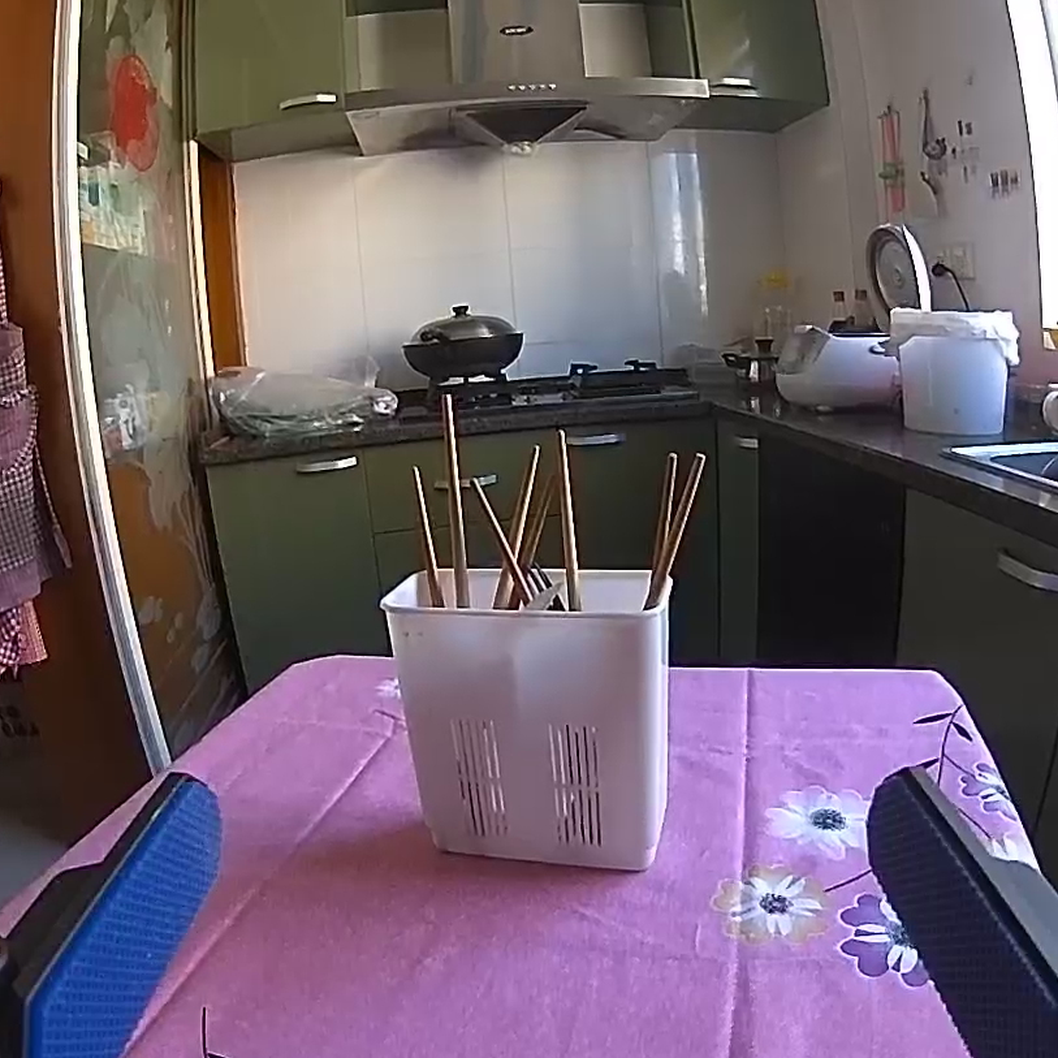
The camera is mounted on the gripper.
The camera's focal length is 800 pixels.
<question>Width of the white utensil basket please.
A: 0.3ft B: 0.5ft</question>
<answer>B: 0.5ft</answer>
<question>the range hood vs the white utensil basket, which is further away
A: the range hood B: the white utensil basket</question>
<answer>A: the range hood</answer>
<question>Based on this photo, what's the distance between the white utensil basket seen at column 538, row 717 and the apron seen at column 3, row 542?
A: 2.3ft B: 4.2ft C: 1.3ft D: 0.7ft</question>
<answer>B: 4.2ft</answer>
